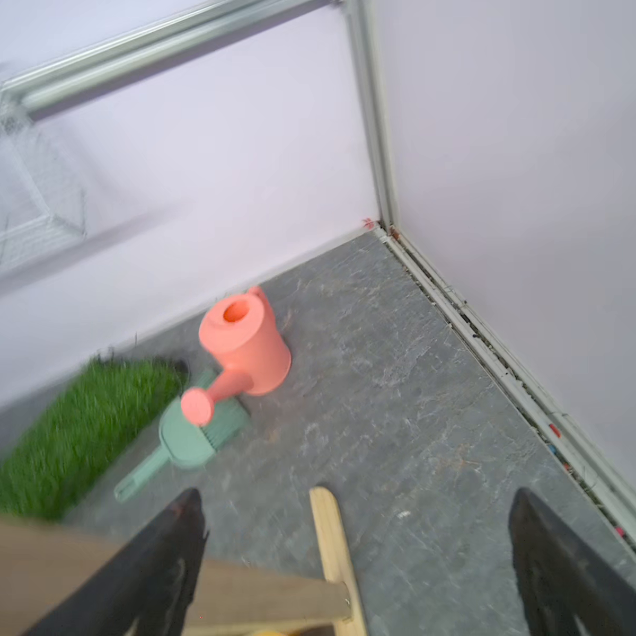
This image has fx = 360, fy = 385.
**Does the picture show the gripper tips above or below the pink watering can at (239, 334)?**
below

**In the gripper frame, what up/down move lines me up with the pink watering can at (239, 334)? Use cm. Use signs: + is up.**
-15.4

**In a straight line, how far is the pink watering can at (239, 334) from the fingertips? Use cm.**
41.3

